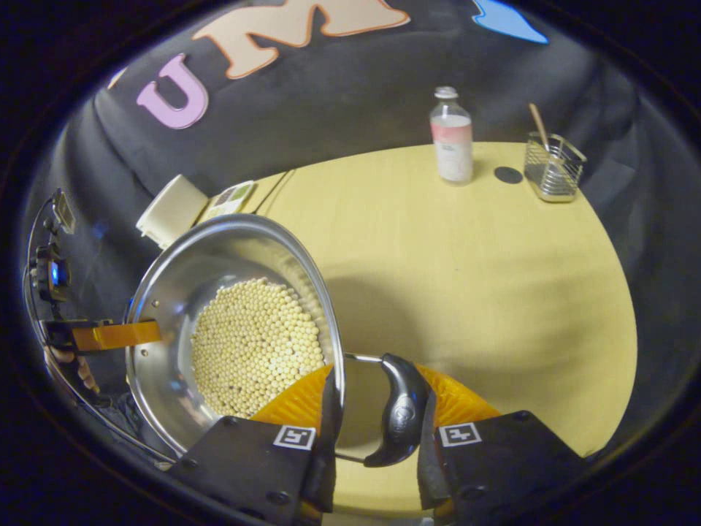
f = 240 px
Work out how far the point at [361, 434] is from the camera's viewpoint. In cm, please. I'd estimate 19.9 centimetres.
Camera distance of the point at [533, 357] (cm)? Its depth is about 18.0 centimetres.
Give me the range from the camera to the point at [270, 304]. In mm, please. Its depth is about 214 millimetres.
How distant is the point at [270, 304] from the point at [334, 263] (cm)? They're about 15.6 centimetres apart.
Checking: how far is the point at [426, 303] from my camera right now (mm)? Maybe 268 millimetres.
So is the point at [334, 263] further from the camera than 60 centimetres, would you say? No.
